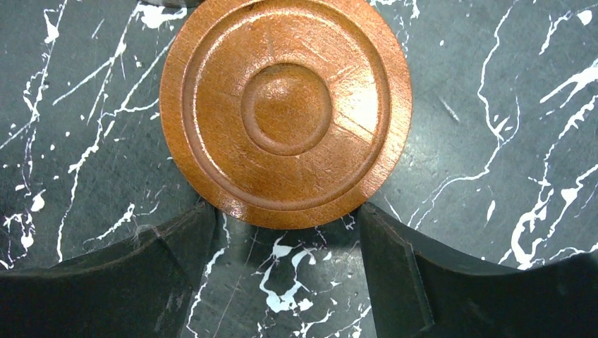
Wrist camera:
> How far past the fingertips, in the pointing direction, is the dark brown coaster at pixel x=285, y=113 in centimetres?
2.4cm
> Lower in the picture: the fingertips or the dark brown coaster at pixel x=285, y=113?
the fingertips
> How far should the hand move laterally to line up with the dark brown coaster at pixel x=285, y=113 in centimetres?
0.2cm to the right
